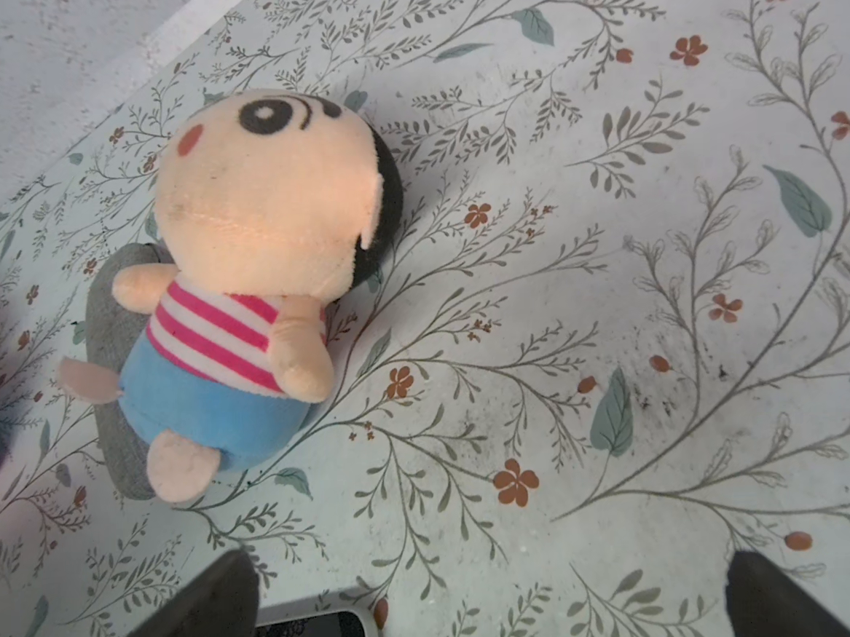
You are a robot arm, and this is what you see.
### If the gripper moves 0.2 metres in the direction it points, is it still short of the peach plush toy at x=279, y=193, or not?
A. No
B. Yes
A. No

### Which direction and how far sideways to align the fingertips with the peach plush toy at x=279, y=193?
A. right by 0.093 metres
B. left by 0.093 metres
B. left by 0.093 metres

